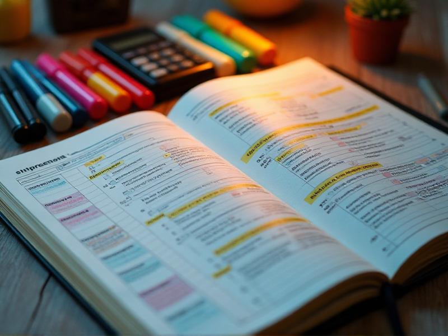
distance from camera to the calculator at (155, 61)? Tell me briefly. The depth is 85 cm.
Is the breadth of the teal marker at (217, 41) smaller than 3 cm? Yes.
